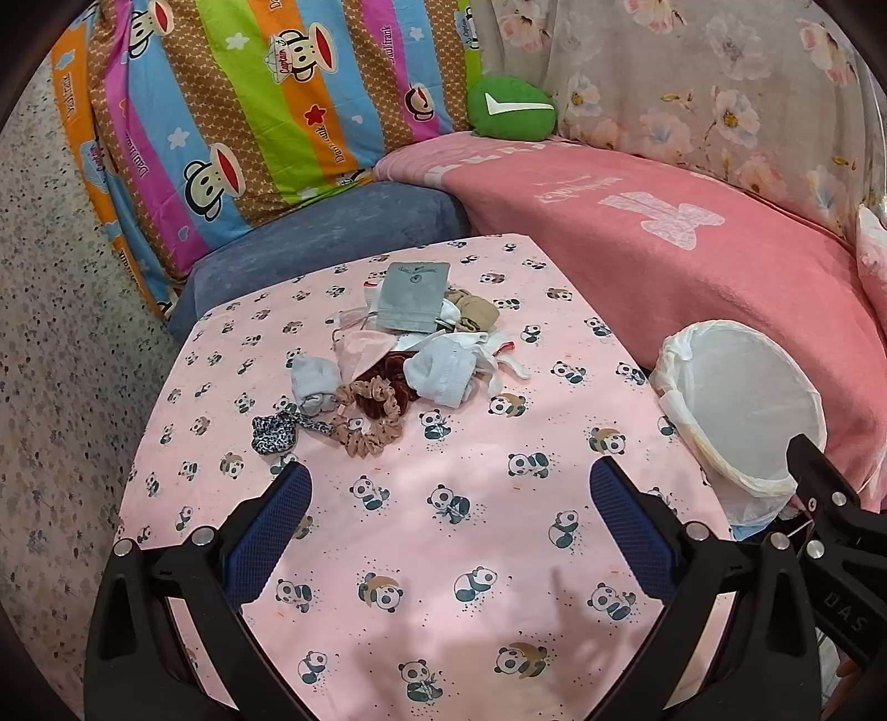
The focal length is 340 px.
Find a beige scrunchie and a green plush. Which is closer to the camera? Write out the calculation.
Beige scrunchie: pixel (386, 431), depth ~ 30.0 cm
Green plush: pixel (506, 123), depth ~ 105.5 cm
Comparison: 30.0 < 105.5
Closer to the camera: beige scrunchie
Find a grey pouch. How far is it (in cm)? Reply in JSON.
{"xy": [411, 299], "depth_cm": 37.8}
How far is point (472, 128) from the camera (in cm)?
115.2
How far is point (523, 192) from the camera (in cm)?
63.7
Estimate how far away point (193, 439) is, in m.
0.334
